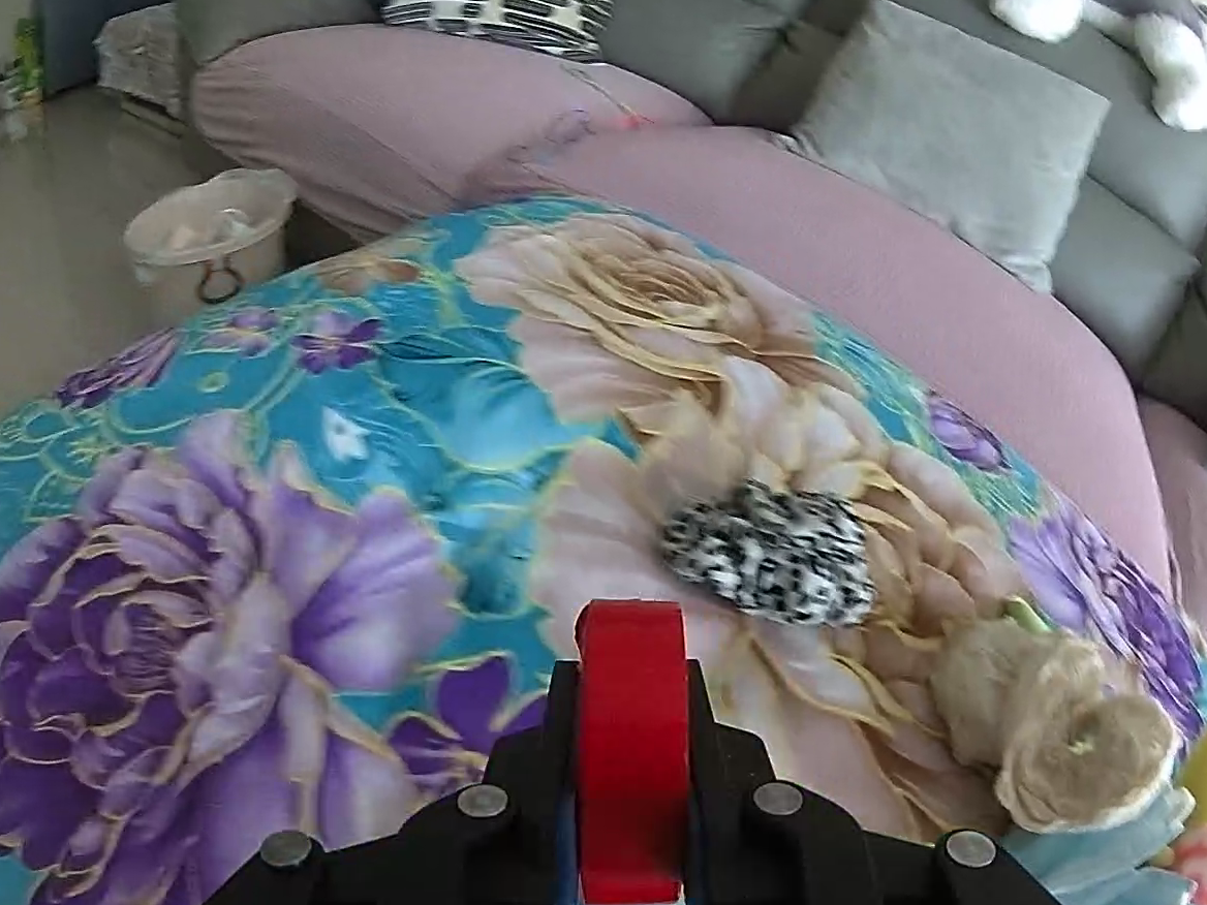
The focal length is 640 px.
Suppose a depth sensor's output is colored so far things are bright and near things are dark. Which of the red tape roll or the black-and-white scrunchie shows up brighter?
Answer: the black-and-white scrunchie
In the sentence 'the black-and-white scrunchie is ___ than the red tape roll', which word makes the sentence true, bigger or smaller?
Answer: bigger
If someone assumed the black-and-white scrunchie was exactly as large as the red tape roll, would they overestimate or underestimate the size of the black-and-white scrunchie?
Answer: underestimate
